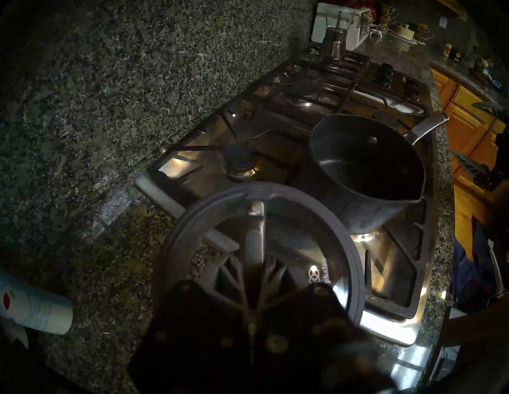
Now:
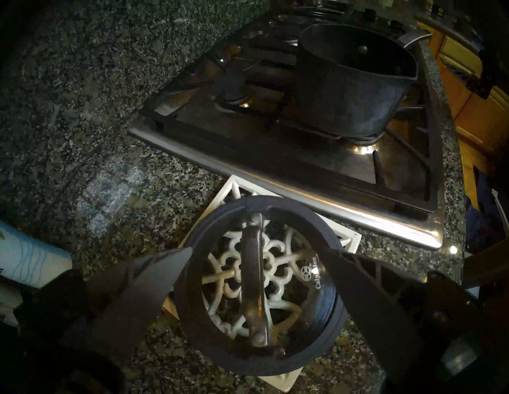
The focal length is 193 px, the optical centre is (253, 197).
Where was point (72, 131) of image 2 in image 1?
[78, 179]
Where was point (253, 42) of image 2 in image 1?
[266, 104]
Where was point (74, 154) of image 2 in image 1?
[78, 201]
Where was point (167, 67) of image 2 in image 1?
[179, 117]
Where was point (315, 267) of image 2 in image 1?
hidden
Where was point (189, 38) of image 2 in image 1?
[204, 88]
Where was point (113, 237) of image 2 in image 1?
[112, 298]
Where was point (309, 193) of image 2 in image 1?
hidden
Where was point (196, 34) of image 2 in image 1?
[211, 84]
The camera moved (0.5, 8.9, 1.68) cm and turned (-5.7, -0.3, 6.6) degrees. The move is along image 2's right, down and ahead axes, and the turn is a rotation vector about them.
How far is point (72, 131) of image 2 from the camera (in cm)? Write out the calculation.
Match in image 1: (78, 179)
Lens distortion: too large to triangulate
Estimated depth ≈ 27.4 cm
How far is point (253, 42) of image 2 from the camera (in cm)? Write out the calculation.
Match in image 1: (266, 104)
Lens distortion: too large to triangulate
Estimated depth ≈ 41.3 cm
